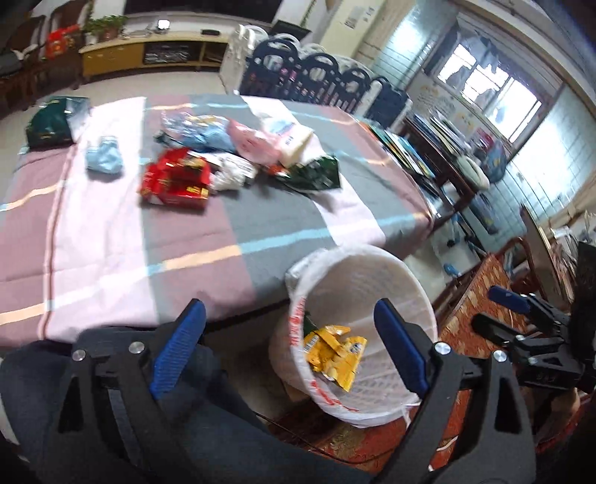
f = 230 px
Between the white bin at (373, 256) and the pink bag at (250, 141), the distance is 279 millimetres.
The camera sees the green wrapper at (316, 175) at a depth of 382 millimetres.
The red pack at (175, 182) lies at roughly 286 millimetres from the camera.
The striped tablecloth at (112, 242) lies at roughly 228 millimetres from the camera.
Of the surface at (259, 222) and the surface at (414, 92), the one farther from the camera is the surface at (414, 92).
